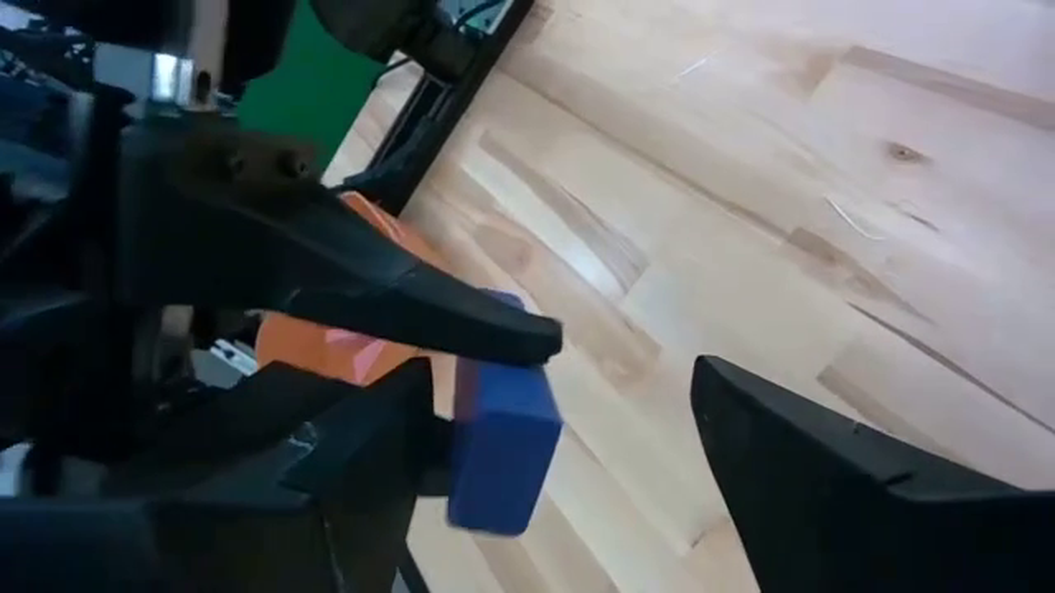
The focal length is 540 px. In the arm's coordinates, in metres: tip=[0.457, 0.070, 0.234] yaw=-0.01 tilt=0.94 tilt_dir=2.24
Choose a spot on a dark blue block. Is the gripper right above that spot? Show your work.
Dark blue block: pixel (500, 437)
Where the gripper would land: (576, 383)
Offset right in the picture ≈ -0.001 m
Offset up in the picture ≈ -0.011 m
Picture right, in the arm's axes = (cos(yaw), sin(yaw)) = (cos(-0.01), sin(-0.01)) = (1.000, -0.010)
Picture up, in the arm's axes = (-sin(yaw), cos(yaw)) = (0.010, 1.000)
Move = offset right * picture right + offset up * picture up = -0.001 * (1.000, -0.010) + (-0.011) * (0.010, 1.000) = (-0.001, -0.011) m
Goal = tip + move = (0.457, 0.070) + (-0.001, -0.011) = (0.456, 0.059) m
Length of the move = sqrt((-0.001)^2 + (-0.011)^2) = 0.011 m
Lined up (within 0.02 m)? 0.011 < 0.02, so yes
